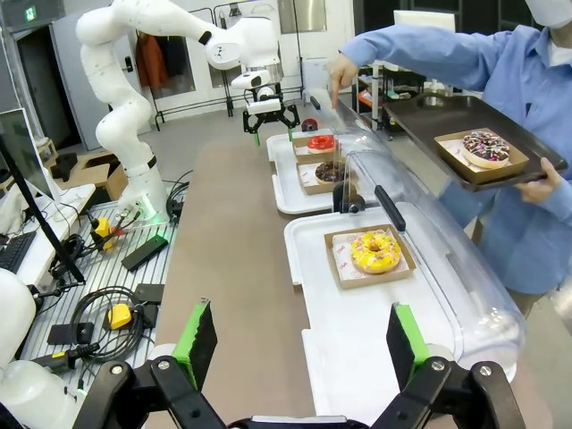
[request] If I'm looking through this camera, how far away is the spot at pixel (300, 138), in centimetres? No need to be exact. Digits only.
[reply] 103
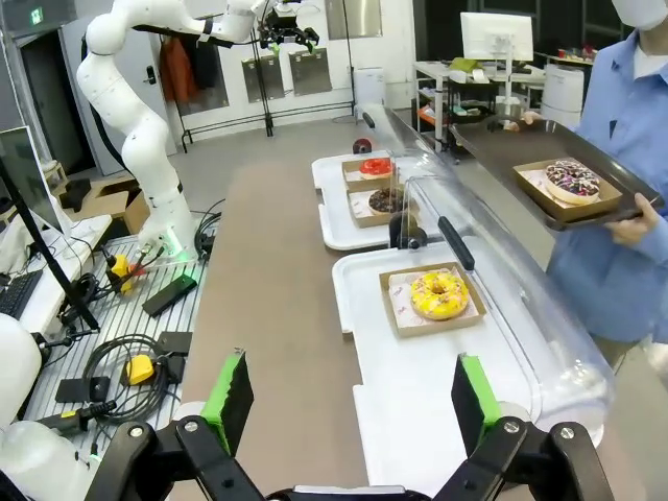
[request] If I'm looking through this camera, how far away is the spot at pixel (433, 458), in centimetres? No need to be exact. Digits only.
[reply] 40
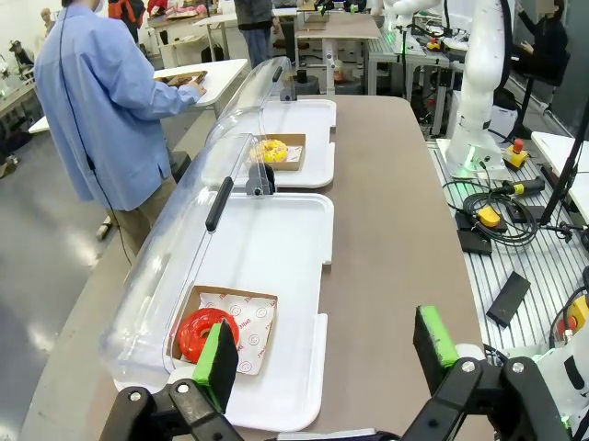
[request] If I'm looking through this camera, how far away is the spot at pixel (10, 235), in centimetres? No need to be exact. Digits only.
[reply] 205
